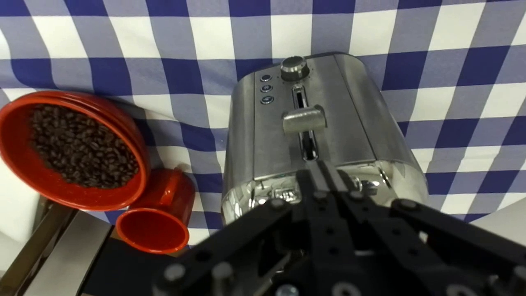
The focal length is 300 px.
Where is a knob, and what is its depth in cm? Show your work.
Location: (294, 70)
Opposite edges: (280, 72), (306, 65)
Span in the image = sqrt((306 - 280)^2 + (72 - 65)^2) = 27 px
Physical span ≈ 2.4 cm
Depth = focal length * physical span / span in the image = 300 * 2.4 / 27 = 26.7 cm
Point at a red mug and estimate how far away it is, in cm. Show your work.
Location: (152, 224)
Opposite edges: (139, 249), (190, 179)
Span in the image = sqrt((190 - 139)^2 + (249 - 179)^2) = 87 px
Physical span ≈ 11.5 cm
Depth = focal length * physical span / span in the image = 300 * 11.5 / 87 = 39.7 cm
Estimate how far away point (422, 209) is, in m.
0.119
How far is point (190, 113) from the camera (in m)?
0.365
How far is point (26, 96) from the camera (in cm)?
30.3
